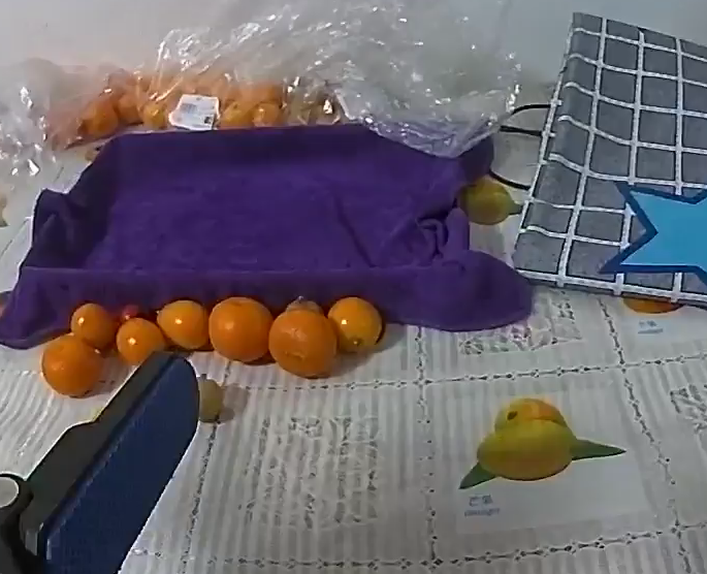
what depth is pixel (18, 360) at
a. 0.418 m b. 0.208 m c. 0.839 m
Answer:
a.
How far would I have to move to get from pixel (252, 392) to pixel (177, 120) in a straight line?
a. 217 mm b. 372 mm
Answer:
b.
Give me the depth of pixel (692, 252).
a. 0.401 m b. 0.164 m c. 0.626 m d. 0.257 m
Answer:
a.
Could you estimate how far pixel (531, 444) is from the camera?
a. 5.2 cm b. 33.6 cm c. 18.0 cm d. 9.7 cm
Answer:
b.
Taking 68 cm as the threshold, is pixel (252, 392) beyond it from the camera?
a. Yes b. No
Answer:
b.
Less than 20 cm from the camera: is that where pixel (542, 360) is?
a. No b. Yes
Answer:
a.
